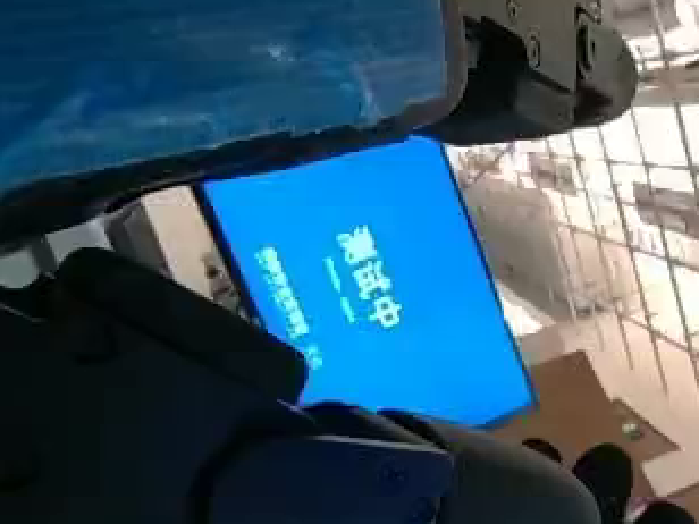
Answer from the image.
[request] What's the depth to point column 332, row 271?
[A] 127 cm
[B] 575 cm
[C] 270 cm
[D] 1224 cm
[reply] [A]
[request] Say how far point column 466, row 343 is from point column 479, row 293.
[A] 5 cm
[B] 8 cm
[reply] [B]
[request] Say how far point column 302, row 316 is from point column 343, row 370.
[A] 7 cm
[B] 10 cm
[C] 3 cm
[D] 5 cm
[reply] [B]
